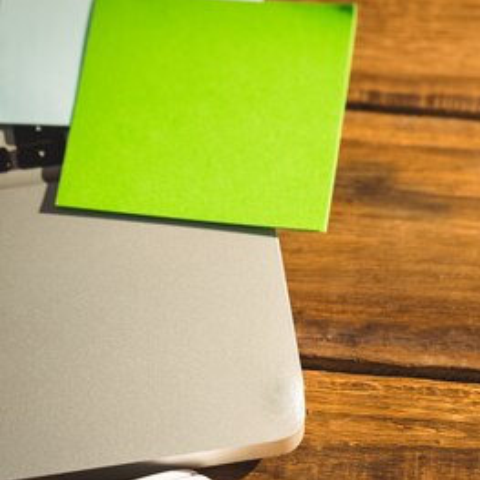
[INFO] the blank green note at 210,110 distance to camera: 19 inches
